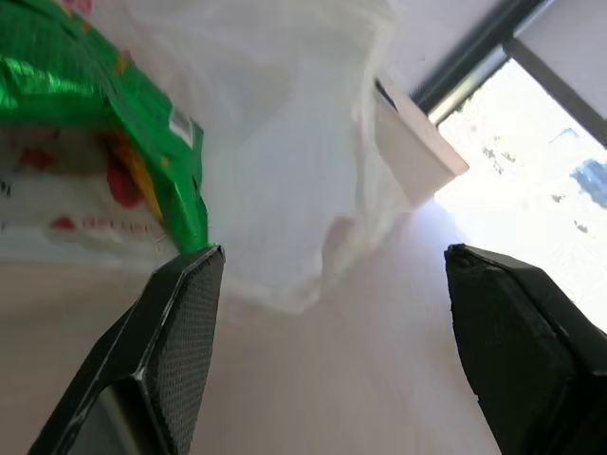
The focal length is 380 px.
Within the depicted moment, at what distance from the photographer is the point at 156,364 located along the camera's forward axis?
0.195ft

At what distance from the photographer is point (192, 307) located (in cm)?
7.5

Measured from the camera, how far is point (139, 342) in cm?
6.0

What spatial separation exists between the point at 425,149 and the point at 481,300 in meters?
0.361

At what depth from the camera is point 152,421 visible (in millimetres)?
59

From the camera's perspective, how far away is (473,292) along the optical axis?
84mm

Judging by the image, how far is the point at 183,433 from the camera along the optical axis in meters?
0.068

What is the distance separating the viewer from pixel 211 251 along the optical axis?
9.5 centimetres

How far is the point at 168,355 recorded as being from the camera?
63mm

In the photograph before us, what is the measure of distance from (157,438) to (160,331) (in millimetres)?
17

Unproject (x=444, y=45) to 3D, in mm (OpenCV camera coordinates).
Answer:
(364, -458, 930)

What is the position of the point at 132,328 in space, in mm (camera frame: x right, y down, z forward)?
(-28, 17, 63)

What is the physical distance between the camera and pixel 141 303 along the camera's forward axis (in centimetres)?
6.8

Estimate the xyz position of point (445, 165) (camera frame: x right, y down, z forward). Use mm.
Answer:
(162, -69, 414)
